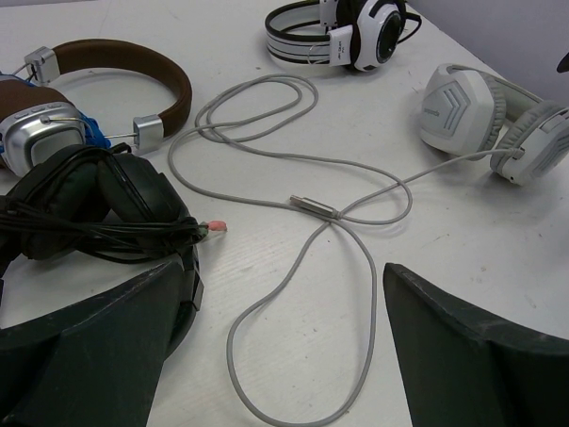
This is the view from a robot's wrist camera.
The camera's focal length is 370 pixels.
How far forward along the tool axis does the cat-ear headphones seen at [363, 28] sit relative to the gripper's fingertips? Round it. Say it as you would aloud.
Forty-two centimetres.
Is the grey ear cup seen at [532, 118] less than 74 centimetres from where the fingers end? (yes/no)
Yes.
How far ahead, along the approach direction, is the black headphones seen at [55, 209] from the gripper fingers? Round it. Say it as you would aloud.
Nine centimetres.
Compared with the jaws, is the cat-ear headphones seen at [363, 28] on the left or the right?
Right.
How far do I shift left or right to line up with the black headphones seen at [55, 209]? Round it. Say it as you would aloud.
Sixteen centimetres left.
